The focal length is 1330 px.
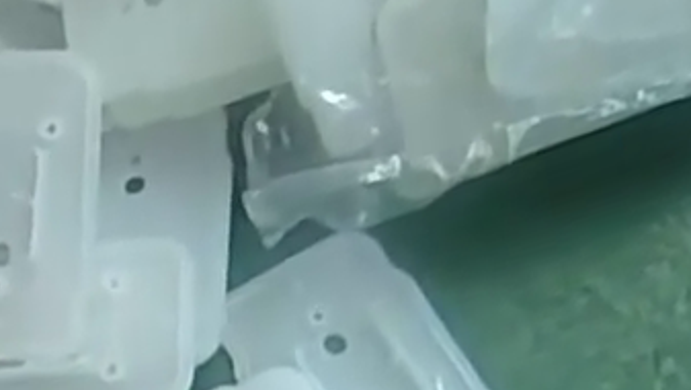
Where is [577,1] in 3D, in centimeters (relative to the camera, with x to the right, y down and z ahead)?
(4.6, -3.9, 27.3)

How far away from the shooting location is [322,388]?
0.952ft

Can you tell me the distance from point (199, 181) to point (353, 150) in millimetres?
53

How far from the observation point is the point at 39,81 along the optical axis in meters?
0.293

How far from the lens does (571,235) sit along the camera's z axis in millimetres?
314

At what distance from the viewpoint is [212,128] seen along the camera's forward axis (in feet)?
1.014

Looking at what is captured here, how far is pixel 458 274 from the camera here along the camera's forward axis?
1.013 ft

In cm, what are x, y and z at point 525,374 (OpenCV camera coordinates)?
(3.9, 3.9, 29.7)

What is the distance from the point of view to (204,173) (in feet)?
1.017

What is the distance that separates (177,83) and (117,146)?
23 millimetres

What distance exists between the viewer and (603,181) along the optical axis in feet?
1.051

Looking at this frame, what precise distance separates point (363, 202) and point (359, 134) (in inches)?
1.29

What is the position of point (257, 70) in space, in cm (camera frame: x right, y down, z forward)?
(-2.0, -2.8, 29.5)

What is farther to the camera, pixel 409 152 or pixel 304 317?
pixel 304 317

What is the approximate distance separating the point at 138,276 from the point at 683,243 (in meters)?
0.125

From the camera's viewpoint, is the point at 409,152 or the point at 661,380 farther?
the point at 661,380

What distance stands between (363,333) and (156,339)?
0.047 metres

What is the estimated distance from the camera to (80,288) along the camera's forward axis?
287mm

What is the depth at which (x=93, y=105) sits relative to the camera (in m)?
0.290

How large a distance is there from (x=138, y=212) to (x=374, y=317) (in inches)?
2.36
